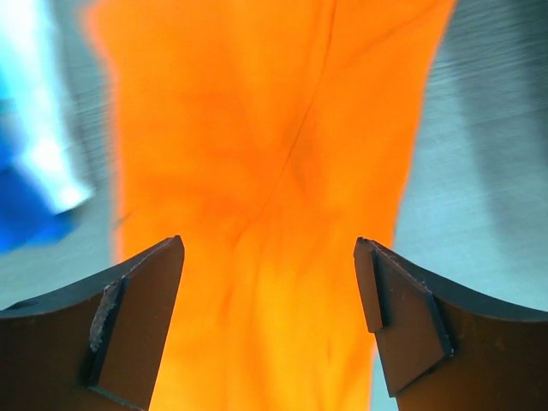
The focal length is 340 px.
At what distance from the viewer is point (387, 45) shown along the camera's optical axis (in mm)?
202

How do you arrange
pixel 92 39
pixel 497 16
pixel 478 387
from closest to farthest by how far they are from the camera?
pixel 478 387
pixel 497 16
pixel 92 39

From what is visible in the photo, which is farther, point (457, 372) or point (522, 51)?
point (522, 51)

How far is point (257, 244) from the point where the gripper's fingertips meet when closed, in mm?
84

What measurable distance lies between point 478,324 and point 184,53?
21.4 cm

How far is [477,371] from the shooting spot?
2.51 inches

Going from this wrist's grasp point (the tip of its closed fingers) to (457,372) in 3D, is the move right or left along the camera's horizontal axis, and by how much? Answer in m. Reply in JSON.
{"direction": "right", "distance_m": 0.041}

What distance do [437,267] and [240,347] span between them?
0.494 feet

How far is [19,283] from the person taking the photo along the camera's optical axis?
26.0 cm

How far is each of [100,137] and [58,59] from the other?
56 mm

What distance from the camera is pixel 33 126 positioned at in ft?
0.68

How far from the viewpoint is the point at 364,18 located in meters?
0.20

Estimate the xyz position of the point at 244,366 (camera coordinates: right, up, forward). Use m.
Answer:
(-0.023, -0.118, 0.244)

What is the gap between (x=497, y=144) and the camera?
0.683 feet

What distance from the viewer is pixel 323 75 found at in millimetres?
208

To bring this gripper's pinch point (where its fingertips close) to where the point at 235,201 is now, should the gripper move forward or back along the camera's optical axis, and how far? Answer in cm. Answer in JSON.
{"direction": "forward", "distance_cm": 7.7}

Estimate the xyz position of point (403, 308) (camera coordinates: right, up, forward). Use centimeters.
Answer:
(3.8, -3.1, 9.9)

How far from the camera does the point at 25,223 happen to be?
207 millimetres

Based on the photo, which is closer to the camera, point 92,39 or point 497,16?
point 497,16

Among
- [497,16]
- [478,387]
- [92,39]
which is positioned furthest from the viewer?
[92,39]

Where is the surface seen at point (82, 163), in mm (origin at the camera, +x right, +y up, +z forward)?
(-136, 29, 234)

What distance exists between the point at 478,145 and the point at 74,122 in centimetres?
26.8

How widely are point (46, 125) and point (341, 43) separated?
0.19 meters

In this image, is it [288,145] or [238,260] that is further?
[238,260]

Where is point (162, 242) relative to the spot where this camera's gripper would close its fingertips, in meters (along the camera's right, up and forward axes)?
(-0.042, 0.003, -0.018)

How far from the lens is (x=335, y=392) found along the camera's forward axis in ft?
0.79

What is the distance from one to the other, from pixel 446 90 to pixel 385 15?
0.191ft
